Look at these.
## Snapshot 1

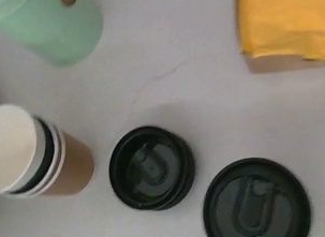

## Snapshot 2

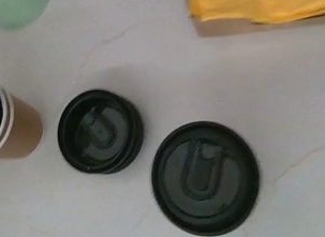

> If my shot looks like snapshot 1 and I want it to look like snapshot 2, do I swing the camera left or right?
right
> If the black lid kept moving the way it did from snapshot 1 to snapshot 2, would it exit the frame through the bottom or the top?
the top
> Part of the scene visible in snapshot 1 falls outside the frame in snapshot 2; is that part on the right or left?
left
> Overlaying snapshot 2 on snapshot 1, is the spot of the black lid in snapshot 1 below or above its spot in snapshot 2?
below
